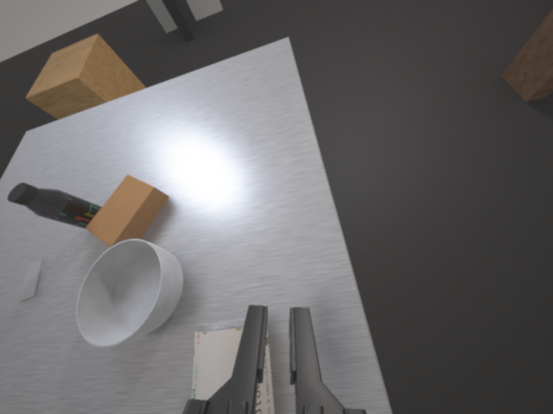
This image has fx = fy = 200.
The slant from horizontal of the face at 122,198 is 0°.
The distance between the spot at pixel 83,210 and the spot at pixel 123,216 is 8.4 cm.
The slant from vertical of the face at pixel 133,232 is 0°.
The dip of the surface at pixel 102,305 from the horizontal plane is 81°.
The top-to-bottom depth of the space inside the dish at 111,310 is 4.4 cm.
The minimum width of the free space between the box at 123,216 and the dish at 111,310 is 1.4 cm.
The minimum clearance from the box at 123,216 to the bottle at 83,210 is 2.0 cm.
